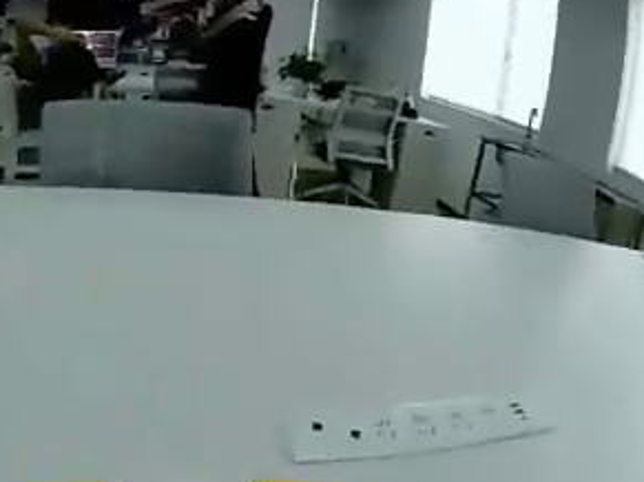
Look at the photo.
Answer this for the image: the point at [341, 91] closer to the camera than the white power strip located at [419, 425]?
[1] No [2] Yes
1
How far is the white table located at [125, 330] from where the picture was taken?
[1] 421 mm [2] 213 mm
1
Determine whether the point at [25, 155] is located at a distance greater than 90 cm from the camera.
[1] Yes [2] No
1
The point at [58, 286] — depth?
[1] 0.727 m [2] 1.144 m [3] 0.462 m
3
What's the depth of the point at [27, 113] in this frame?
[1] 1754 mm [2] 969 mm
1
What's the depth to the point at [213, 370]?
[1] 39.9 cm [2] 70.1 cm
1
